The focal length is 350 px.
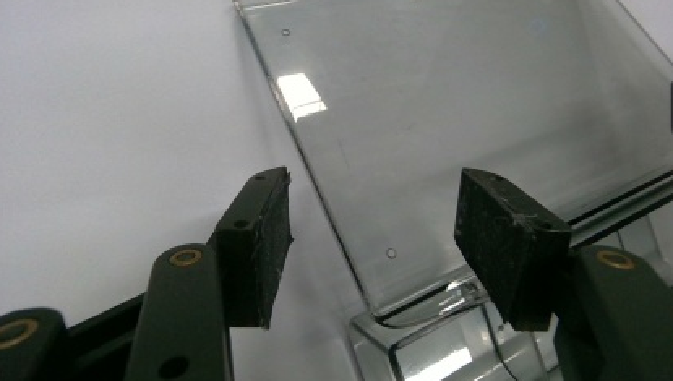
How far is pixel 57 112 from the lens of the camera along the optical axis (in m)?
0.115

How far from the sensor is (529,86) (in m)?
0.175

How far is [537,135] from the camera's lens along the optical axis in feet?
0.568

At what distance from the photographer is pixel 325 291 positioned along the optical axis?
0.135 m

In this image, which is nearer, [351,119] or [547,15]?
[351,119]

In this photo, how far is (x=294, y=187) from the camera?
135 mm

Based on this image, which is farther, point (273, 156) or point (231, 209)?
point (273, 156)

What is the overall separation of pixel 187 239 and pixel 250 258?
5.6 cm

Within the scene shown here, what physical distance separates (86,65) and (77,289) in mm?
74

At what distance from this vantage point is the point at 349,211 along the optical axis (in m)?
0.140

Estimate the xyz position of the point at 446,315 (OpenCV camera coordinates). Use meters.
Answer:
(0.031, 0.035, 0.098)

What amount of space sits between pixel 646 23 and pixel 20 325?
304 millimetres

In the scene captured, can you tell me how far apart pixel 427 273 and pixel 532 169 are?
0.251 feet

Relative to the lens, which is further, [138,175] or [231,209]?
[138,175]

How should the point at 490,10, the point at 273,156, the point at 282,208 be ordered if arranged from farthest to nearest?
the point at 490,10 > the point at 273,156 > the point at 282,208

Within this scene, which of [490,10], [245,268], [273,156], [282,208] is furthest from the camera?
[490,10]

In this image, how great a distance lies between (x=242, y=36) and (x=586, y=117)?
0.177m

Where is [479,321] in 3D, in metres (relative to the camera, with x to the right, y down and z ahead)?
(0.062, 0.057, 0.151)

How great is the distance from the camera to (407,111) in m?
0.153

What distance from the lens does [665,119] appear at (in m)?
0.203

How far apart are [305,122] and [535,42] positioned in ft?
0.430

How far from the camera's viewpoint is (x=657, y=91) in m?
0.204

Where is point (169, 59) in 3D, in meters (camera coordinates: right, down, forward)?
(-0.060, -0.047, 0.127)
